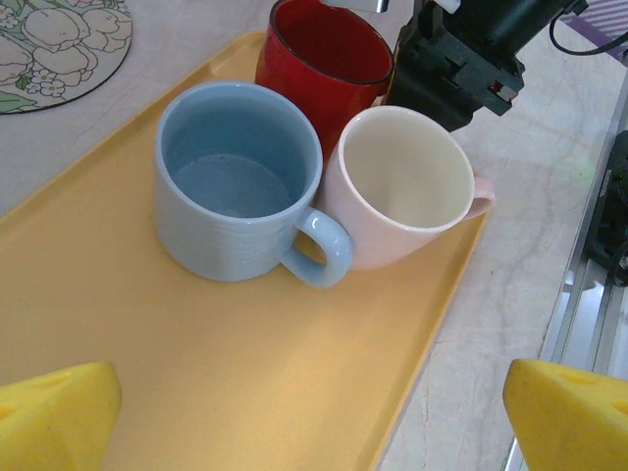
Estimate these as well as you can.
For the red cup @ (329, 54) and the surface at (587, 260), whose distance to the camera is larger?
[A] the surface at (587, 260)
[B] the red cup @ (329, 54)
A

